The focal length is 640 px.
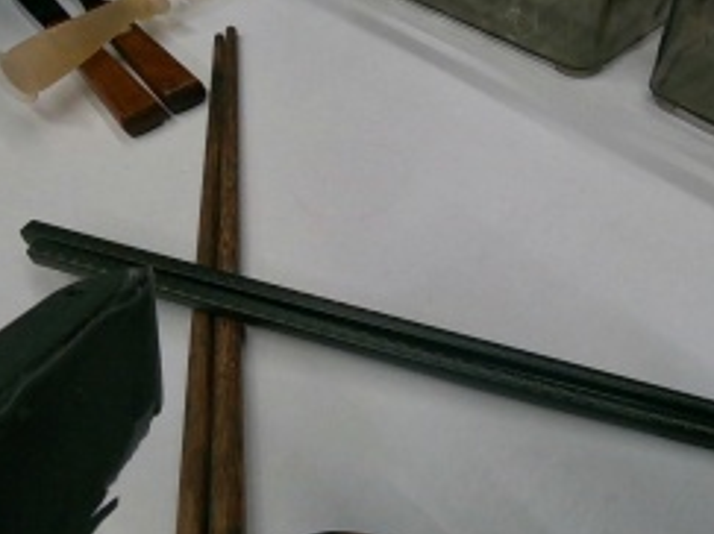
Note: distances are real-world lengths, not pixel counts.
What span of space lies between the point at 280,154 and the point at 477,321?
9.7cm

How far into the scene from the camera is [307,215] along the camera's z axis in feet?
0.662

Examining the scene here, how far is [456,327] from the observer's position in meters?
0.167

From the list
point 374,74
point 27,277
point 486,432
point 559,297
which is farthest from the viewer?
point 374,74

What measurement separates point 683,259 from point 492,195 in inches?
2.30

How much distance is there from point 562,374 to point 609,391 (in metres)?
0.011

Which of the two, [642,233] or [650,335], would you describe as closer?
[650,335]

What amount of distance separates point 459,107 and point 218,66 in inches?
4.02

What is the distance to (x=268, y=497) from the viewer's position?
14.4 centimetres

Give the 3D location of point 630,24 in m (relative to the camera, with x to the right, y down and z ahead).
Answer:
(0.104, -0.092, 0.231)

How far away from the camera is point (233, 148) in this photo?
222mm

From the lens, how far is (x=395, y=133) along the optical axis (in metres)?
0.223

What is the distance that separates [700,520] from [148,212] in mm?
176

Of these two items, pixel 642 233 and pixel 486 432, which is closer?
pixel 486 432

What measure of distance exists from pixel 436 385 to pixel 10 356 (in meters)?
0.109

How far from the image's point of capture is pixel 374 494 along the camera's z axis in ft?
0.464

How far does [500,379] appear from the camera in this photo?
15.0cm

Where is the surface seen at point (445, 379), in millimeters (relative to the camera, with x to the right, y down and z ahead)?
(22, 28, 157)

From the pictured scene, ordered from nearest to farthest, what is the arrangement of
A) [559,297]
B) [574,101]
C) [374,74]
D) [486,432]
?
[486,432] < [559,297] < [574,101] < [374,74]

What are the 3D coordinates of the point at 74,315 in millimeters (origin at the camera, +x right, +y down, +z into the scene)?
(-30, 5, 71)

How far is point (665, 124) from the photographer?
0.686ft

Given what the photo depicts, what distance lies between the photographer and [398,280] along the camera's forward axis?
18.0 centimetres

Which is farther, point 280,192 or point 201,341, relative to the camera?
point 280,192
